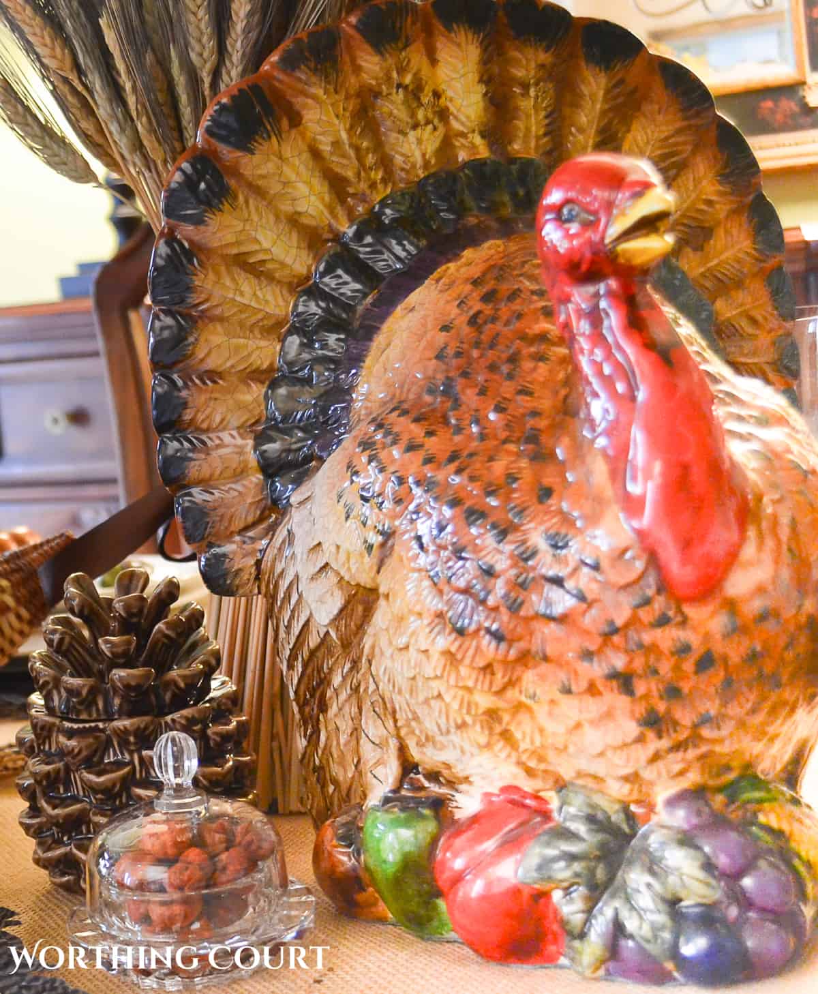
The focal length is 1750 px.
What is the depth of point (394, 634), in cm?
75.2
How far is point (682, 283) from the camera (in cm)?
86.4
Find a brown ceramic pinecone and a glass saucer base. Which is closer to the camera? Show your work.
Brown ceramic pinecone: pixel (121, 716), depth ≈ 82.0 cm
Glass saucer base: pixel (200, 954), depth ≈ 72.9 cm
Depths: 72.9 < 82.0
Closer to the camera: glass saucer base
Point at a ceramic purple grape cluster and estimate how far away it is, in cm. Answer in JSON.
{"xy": [733, 913], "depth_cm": 69.3}
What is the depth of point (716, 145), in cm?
86.1
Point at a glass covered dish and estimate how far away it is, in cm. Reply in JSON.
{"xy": [188, 885], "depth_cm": 73.3}
